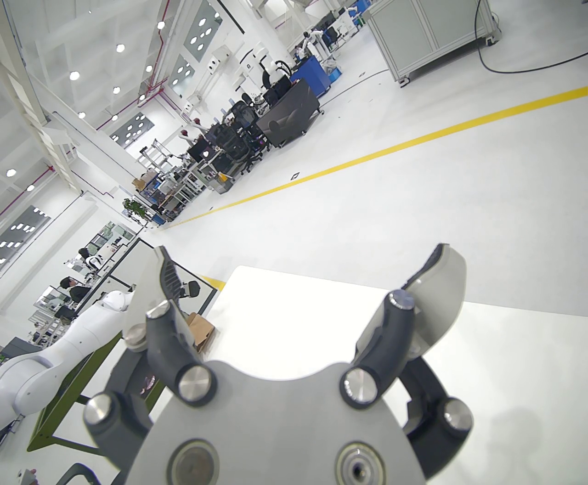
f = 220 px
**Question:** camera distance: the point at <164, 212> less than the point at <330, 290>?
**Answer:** no

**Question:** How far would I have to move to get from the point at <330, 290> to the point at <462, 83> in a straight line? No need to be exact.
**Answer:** approximately 2.4 m

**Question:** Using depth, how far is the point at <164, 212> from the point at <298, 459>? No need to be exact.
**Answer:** approximately 5.4 m

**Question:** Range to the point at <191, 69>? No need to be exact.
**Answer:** approximately 6.1 m

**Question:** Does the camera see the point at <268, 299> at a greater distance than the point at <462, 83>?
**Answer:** no

